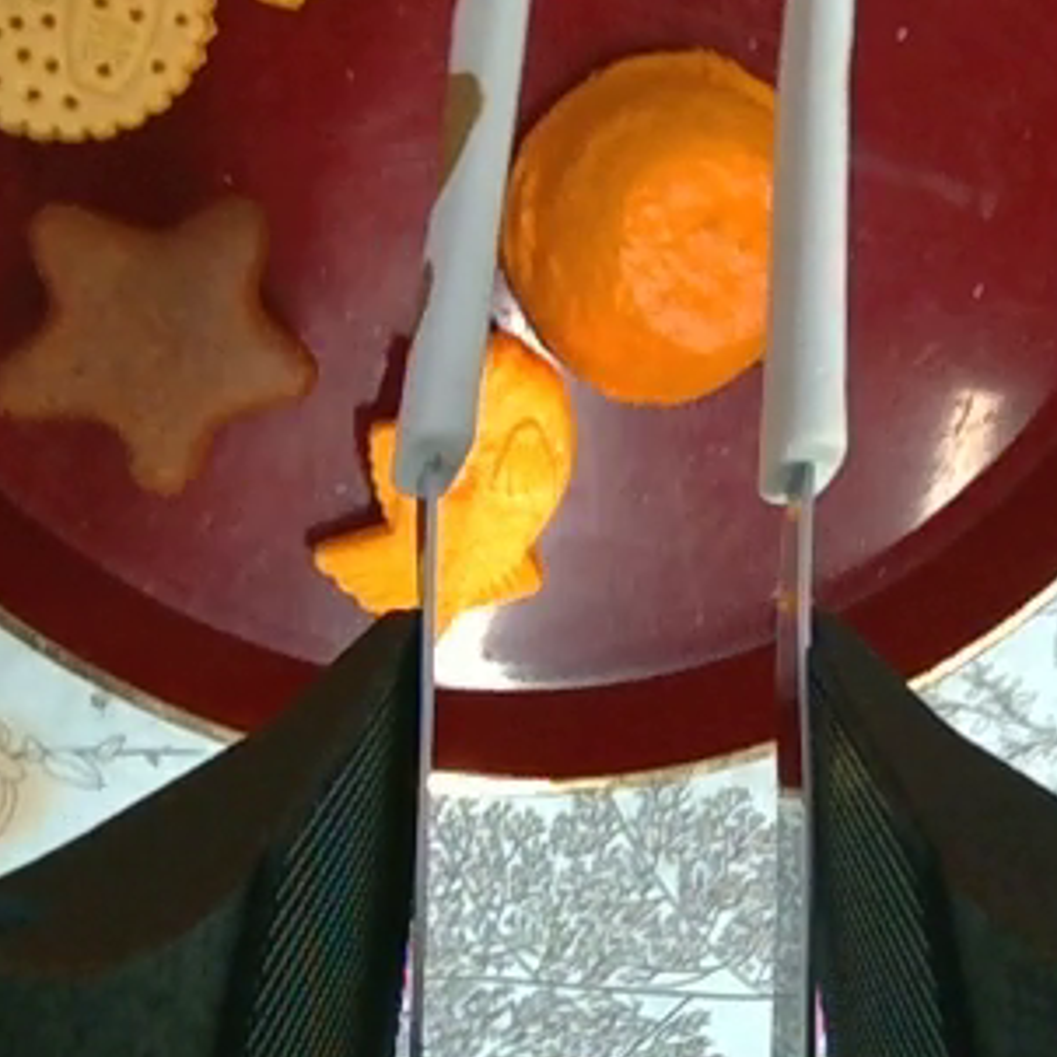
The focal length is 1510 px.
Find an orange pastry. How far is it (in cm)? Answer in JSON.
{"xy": [638, 176], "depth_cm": 25.1}
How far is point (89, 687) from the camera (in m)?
0.274
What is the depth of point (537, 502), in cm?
26.8
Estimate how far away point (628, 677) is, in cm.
29.8
